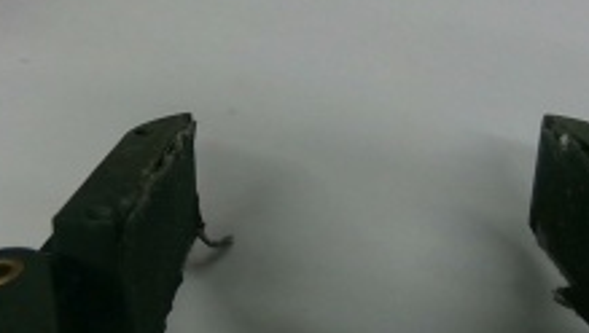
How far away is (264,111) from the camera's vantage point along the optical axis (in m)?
0.124

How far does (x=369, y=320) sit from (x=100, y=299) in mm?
53

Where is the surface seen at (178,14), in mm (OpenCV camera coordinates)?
(-27, -36, 136)

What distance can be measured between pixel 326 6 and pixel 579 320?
84 mm

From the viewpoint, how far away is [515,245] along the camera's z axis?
10.9 centimetres

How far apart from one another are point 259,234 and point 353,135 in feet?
0.092

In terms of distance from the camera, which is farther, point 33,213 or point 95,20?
point 95,20

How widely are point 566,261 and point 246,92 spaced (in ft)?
0.234

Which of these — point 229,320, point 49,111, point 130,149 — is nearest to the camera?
point 130,149

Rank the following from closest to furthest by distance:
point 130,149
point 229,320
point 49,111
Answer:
1. point 130,149
2. point 229,320
3. point 49,111

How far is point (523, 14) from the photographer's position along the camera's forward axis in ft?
0.434

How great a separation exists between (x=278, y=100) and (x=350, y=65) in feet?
0.060

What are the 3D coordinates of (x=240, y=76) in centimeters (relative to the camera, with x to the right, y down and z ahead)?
(-1.2, -2.0, 12.8)

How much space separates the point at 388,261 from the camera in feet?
0.358

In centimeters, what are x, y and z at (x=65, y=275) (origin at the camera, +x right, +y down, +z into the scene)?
(-2.5, 1.2, 6.7)

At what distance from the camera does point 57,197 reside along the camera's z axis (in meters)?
0.117

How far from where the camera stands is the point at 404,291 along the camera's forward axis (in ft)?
0.350

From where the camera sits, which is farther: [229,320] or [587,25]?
[587,25]

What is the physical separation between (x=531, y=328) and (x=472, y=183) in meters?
0.028

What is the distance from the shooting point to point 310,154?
4.69 inches

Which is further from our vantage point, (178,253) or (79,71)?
(79,71)

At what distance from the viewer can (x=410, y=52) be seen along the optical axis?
0.129 meters

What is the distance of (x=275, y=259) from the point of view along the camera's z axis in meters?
0.110
